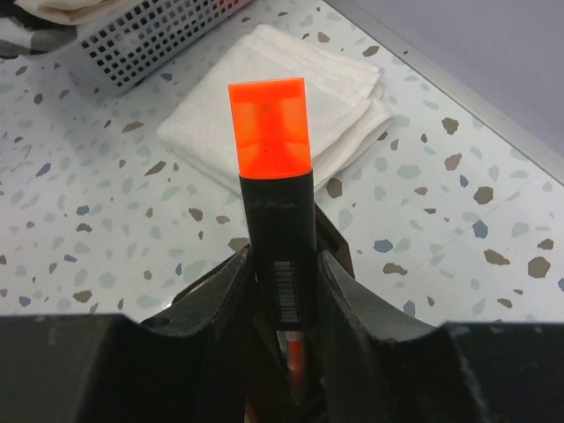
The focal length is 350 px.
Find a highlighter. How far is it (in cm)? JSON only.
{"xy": [269, 112], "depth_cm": 11.6}
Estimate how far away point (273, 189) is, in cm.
12.4
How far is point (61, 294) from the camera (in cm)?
33.8
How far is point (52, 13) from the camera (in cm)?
28.2
